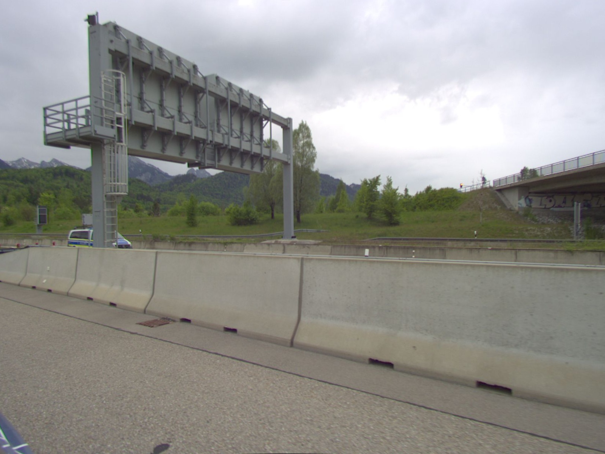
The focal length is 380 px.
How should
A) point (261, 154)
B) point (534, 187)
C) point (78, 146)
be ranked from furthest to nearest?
point (534, 187) > point (261, 154) > point (78, 146)

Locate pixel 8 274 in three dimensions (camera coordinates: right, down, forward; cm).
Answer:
(-967, 151, 1206)

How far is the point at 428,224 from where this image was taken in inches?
2132

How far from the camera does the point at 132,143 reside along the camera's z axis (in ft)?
51.8

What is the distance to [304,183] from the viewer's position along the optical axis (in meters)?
57.8

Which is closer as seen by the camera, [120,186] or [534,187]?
[120,186]

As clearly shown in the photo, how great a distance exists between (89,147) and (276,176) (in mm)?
41718

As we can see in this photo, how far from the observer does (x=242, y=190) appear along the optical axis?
63.1 meters

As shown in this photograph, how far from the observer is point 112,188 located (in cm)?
1327

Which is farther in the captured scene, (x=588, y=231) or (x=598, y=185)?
(x=598, y=185)

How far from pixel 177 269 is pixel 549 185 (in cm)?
5637

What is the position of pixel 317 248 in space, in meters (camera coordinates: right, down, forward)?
(1.02, 1.39, 25.37)

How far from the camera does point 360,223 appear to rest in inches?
2196

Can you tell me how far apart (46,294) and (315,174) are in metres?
48.7

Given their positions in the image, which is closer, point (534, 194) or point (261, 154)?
point (261, 154)

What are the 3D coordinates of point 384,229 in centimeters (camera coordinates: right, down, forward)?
(1111, 32, 5168)

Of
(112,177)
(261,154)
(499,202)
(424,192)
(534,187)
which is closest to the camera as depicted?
(112,177)

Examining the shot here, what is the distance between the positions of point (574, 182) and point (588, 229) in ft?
22.6

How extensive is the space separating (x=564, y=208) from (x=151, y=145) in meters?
57.6

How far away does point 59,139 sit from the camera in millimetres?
13254

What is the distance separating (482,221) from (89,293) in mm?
46787

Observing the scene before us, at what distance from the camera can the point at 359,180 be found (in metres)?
67.4

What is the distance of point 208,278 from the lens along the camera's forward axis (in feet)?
20.4
